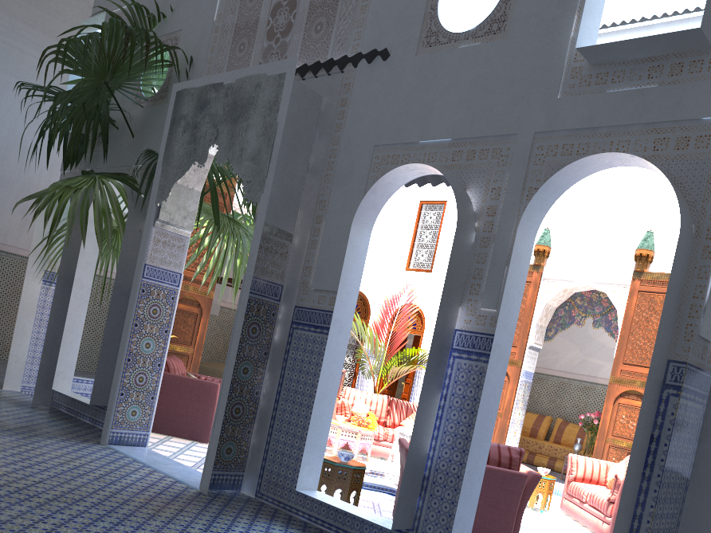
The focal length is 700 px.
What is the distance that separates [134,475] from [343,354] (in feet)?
4.50

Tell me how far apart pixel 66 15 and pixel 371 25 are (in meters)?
6.69

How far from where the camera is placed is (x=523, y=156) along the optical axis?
3134 mm

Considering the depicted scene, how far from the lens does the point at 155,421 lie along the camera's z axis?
5.86 metres

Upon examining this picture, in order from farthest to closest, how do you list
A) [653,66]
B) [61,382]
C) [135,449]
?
[61,382] → [135,449] → [653,66]

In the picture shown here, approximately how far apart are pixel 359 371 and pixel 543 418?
2.87 metres

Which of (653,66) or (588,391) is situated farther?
(588,391)

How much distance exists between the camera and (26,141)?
9032mm

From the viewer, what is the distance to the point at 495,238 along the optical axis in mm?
3122

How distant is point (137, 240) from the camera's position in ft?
17.2

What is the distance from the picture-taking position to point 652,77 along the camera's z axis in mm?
2824

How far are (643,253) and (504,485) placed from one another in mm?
4388

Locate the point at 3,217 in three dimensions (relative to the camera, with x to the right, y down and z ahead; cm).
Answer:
(-427, -56, 883)

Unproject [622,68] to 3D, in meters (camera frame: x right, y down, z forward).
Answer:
(1.06, -0.78, 2.93)

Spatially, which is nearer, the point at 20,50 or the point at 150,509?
the point at 150,509

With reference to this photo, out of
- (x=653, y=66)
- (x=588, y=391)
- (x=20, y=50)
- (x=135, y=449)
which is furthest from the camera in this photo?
(x=588, y=391)

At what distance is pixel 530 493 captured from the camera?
3814 mm

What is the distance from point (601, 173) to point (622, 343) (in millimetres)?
1992

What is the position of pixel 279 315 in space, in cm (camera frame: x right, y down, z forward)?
(-44, 29, 403)

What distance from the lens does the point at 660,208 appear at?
7444 mm

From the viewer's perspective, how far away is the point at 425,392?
3.03m

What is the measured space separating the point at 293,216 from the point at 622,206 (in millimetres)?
4907

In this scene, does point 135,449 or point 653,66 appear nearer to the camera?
point 653,66
